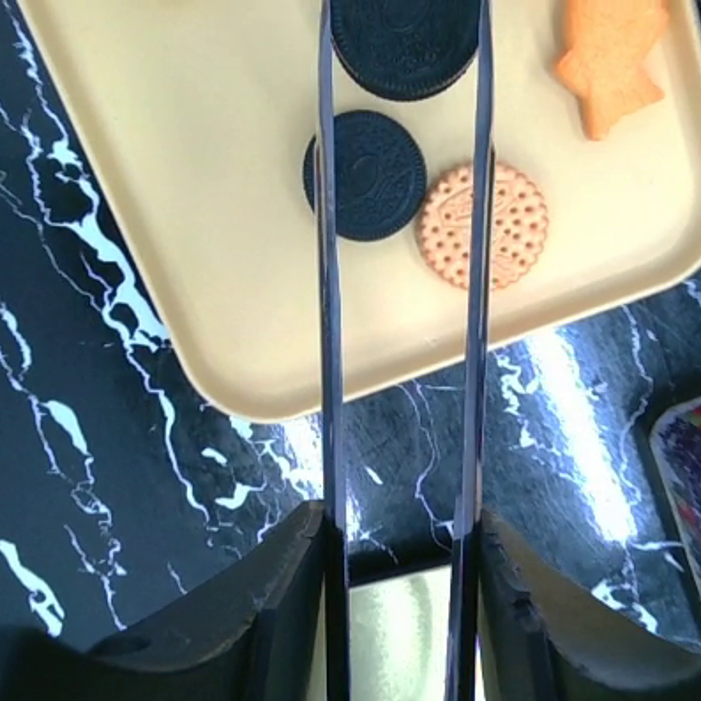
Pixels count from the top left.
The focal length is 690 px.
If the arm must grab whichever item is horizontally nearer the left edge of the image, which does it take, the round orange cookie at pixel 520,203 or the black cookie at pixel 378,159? the black cookie
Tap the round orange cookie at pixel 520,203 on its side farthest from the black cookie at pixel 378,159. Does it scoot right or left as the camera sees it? left
